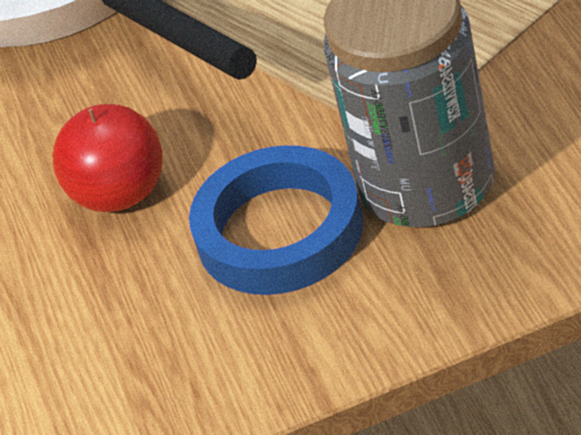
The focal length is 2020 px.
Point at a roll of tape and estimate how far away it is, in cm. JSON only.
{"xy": [289, 259], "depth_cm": 122.9}
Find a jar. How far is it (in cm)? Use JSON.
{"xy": [410, 107], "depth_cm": 118.0}
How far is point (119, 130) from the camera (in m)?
1.28
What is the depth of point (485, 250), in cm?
123.6
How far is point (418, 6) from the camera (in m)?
1.18
